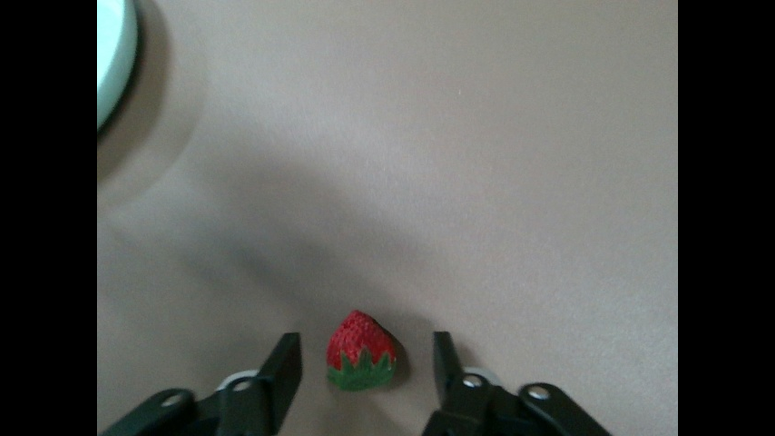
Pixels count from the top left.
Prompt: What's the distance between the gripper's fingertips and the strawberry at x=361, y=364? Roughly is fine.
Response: 8 millimetres.

